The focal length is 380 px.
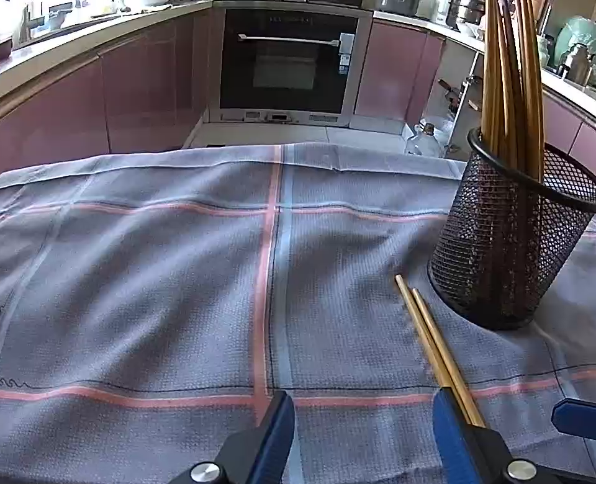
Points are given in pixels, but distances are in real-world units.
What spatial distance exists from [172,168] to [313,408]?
22.9 centimetres

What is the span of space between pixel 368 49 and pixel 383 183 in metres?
2.112

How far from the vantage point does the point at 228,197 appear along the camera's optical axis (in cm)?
27.7

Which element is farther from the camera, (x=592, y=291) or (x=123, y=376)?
(x=592, y=291)

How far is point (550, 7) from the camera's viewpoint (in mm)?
1236

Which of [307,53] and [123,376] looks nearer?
[123,376]

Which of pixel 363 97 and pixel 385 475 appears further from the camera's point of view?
pixel 363 97

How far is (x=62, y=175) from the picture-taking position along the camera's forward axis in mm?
295

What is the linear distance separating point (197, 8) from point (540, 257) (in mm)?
1928

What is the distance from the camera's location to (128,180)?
288 mm

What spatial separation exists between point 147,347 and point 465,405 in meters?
0.157

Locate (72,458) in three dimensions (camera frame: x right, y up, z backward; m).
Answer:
(-0.101, -0.084, -0.122)

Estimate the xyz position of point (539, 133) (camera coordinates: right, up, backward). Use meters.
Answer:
(0.141, 0.072, -0.193)

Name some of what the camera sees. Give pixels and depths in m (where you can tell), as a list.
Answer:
- mesh cup (515, 236)
- oven (292, 62): 2.140 m

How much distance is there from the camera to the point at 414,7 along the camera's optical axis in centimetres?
198.8

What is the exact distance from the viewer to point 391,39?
2.024 meters

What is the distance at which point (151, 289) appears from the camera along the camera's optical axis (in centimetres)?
19.9

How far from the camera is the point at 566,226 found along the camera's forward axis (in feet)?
0.513
